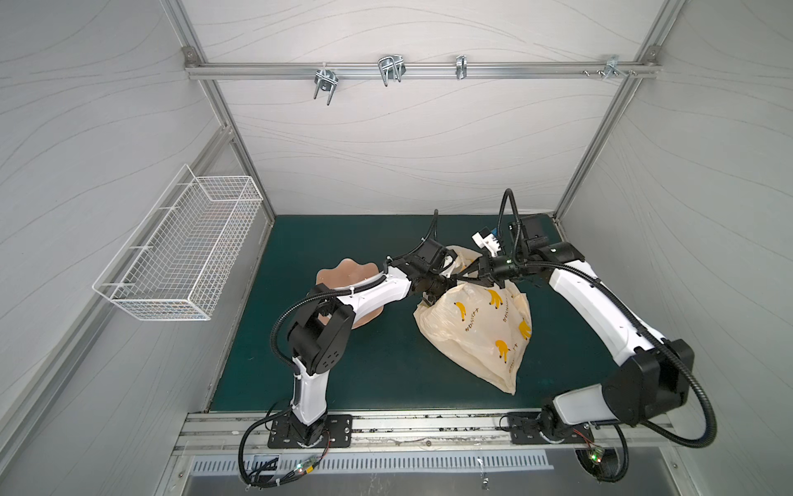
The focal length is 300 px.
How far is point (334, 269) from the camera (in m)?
1.011
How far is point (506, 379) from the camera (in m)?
0.766
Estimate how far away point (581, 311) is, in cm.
52.4
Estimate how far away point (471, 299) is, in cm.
75.9
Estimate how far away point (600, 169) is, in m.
1.038
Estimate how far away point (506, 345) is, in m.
0.801
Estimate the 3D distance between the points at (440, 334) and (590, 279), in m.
0.370
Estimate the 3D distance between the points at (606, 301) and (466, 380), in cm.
45.2
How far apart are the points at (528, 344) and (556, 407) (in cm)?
22.6
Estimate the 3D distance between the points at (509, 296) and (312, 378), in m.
0.574
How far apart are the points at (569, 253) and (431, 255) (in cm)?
28.7
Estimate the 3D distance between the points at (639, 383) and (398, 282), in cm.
41.5
